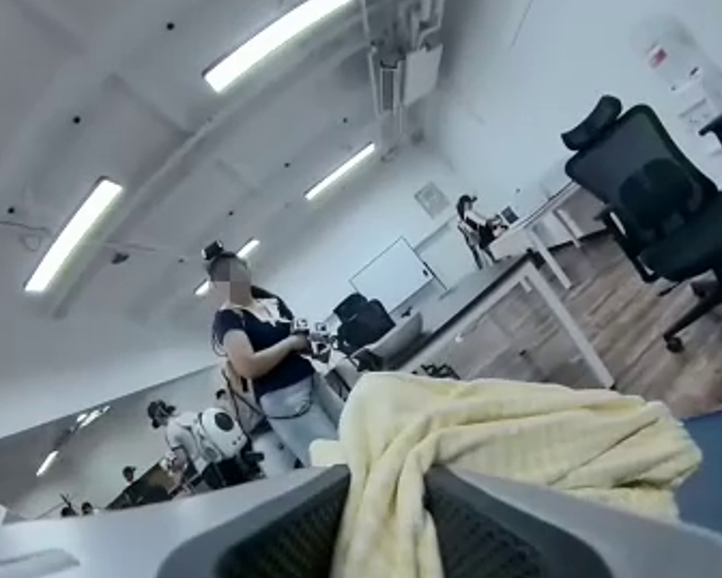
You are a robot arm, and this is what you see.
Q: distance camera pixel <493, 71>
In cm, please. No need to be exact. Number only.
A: 289
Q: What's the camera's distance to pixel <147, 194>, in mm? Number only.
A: 3034
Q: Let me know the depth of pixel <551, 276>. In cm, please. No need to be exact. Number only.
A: 323
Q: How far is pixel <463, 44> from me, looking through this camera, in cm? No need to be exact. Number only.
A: 298
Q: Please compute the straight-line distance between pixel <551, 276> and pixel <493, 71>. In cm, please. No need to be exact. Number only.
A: 229
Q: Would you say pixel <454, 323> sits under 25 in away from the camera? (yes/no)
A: No
